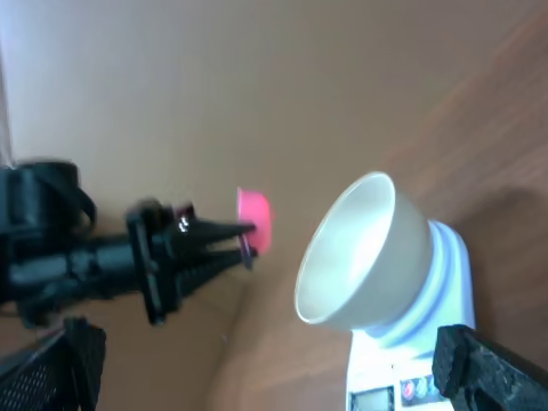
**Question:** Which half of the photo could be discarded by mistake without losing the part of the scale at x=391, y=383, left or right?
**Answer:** left

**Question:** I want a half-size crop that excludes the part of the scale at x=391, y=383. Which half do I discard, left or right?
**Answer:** right

